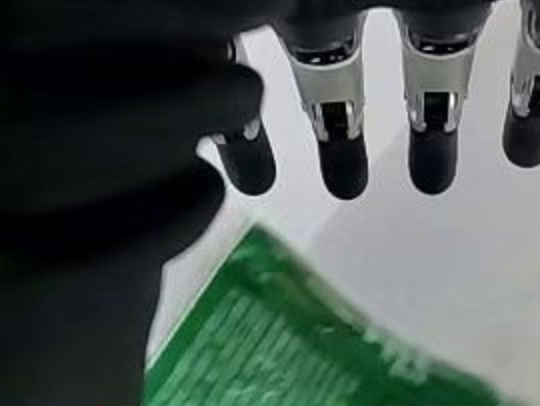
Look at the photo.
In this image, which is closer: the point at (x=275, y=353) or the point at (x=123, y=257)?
point at (x=123, y=257)

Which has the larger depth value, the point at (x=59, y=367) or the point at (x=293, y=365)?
point at (x=293, y=365)

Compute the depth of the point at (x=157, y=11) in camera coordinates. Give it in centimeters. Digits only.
5.6

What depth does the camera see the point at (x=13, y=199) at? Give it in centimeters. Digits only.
5.4

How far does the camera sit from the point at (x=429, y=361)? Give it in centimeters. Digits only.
11.4

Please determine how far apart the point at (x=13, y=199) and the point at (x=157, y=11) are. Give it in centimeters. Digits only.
1.9

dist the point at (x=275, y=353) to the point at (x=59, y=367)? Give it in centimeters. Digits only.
3.1

